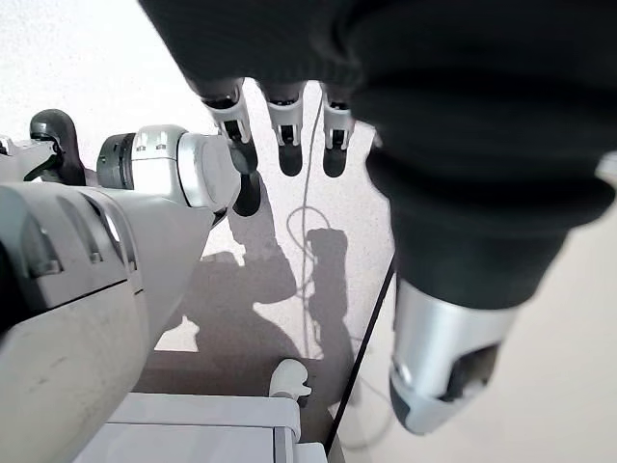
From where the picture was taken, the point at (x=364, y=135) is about 633 mm away.
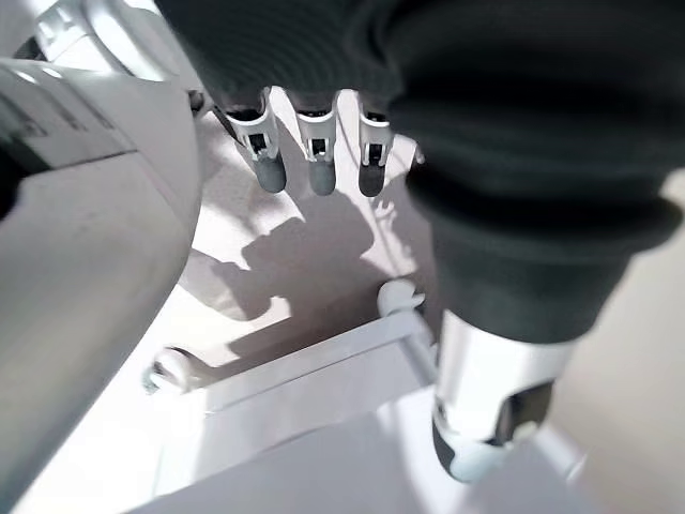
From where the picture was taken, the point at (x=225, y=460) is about 542 mm away.
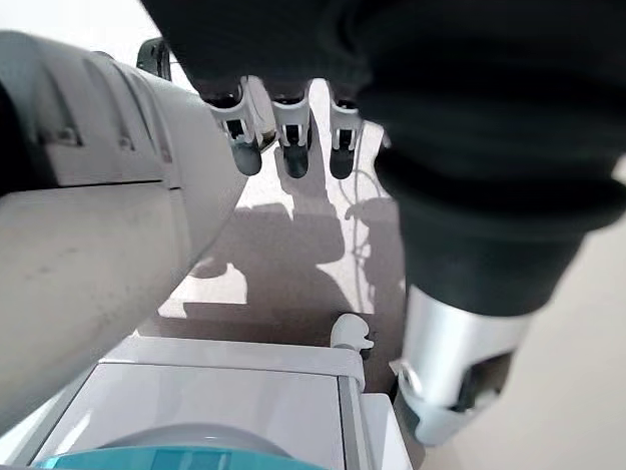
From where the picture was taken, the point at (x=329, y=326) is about 781 mm away.
